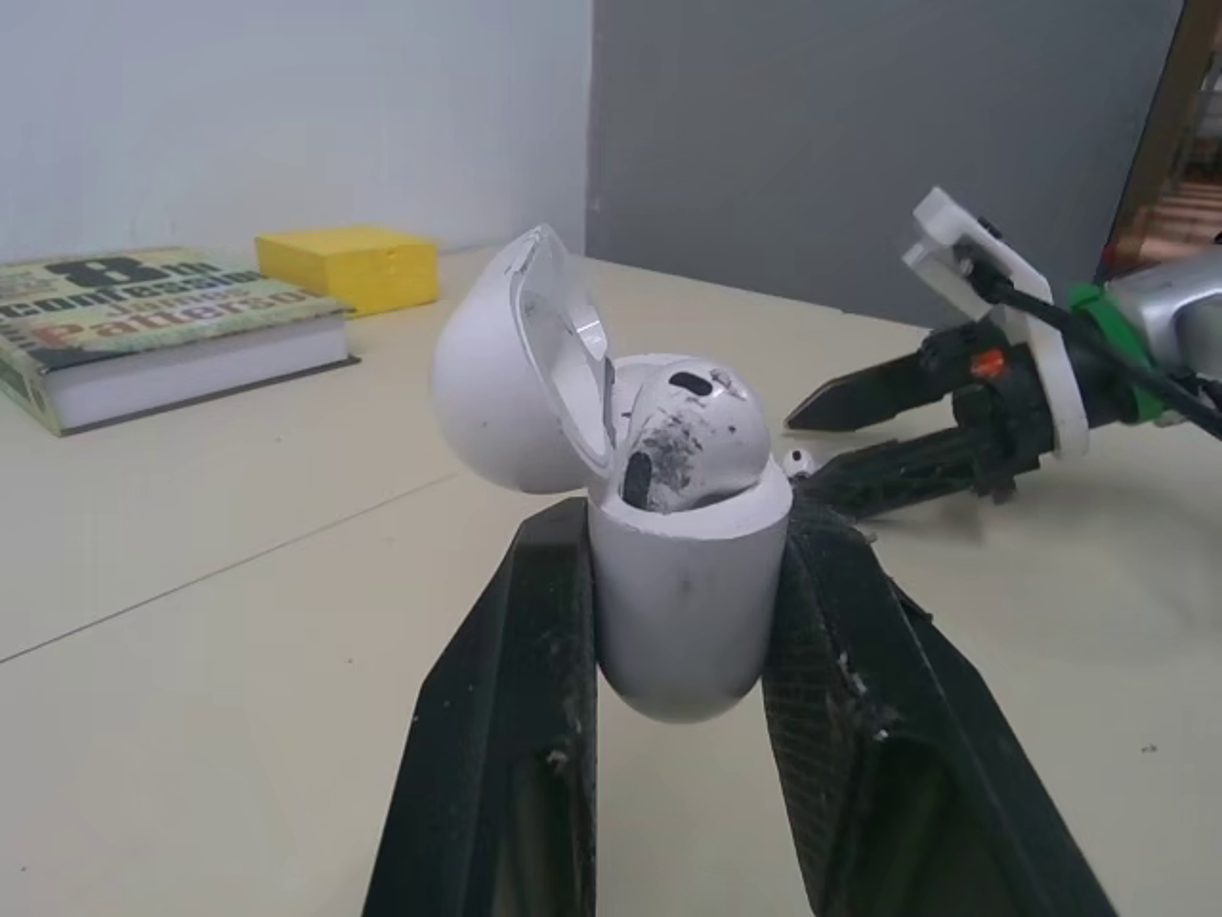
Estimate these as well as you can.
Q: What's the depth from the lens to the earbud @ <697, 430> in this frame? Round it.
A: 0.07 m.
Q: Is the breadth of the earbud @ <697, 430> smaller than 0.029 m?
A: Yes.
